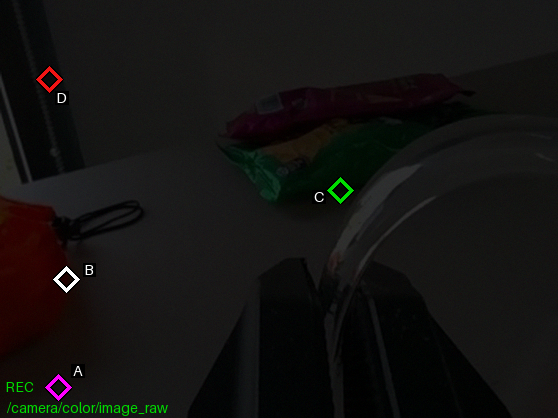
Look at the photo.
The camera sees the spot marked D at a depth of sixty-five centimetres.
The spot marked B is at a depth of thirty-three centimetres.
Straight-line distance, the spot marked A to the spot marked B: seven centimetres.
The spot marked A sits twenty-eight centimetres from the camera.
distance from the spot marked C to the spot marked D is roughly thirty-eight centimetres
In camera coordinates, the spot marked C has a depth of forty-four centimetres.
